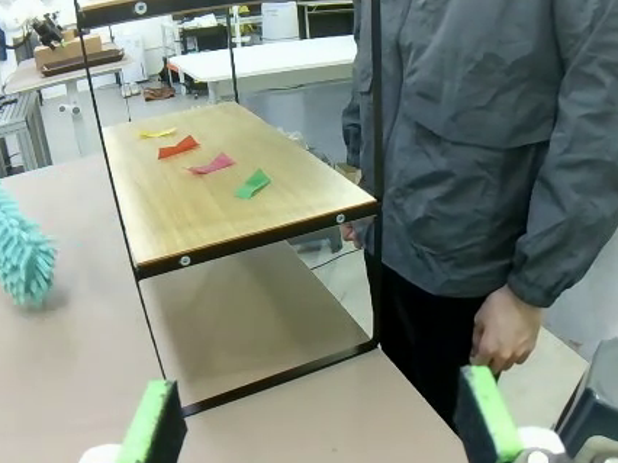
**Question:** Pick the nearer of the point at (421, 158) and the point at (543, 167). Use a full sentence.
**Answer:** In the comparison between the point at (421, 158) and the point at (543, 167), the closer to the camera is the point at (543, 167).

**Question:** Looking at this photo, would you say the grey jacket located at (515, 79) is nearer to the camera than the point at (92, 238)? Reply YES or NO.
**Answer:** YES

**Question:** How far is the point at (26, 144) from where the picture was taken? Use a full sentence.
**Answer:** From where the picture was taken, the point at (26, 144) is about 212 centimetres away.

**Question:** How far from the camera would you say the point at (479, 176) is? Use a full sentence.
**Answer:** The image puts the point at (479, 176) at a depth of 52 centimetres.

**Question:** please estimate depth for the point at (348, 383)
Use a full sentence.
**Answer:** The distance between the camera and the point at (348, 383) comes out to 47 centimetres.

